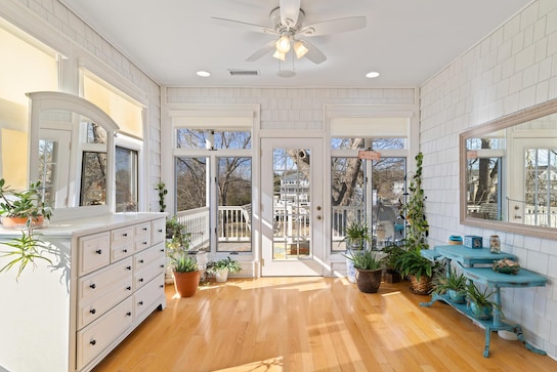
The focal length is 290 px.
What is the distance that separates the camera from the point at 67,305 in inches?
73.0

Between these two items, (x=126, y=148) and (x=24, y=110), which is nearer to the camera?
(x=24, y=110)

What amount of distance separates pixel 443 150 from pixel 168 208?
12.5 feet

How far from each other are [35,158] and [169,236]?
6.46 feet

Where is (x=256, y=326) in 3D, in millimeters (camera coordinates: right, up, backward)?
(-202, -1330, -2757)

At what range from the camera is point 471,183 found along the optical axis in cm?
302

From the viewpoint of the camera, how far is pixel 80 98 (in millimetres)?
2609

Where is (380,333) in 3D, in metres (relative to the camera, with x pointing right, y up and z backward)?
(0.92, -1.33, -2.57)

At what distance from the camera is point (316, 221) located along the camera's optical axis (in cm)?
427

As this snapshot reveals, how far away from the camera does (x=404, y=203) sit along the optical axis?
4.30 m

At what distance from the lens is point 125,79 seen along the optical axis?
3.40m

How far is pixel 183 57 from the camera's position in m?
3.46

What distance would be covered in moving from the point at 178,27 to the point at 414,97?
10.7ft

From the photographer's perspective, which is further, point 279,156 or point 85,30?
point 279,156

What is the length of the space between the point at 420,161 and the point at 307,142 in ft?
5.42

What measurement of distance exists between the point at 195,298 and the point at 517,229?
337 centimetres

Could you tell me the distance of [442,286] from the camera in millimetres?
2953

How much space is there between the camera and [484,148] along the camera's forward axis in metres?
2.86

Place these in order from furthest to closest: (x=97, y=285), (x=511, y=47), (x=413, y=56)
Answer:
(x=413, y=56)
(x=511, y=47)
(x=97, y=285)

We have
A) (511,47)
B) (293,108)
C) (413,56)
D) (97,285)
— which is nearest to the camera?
(97,285)

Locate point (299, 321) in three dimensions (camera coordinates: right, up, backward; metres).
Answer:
(0.21, -1.33, -2.84)

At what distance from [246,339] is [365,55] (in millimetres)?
3179

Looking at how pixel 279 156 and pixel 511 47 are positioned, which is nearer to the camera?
pixel 511 47
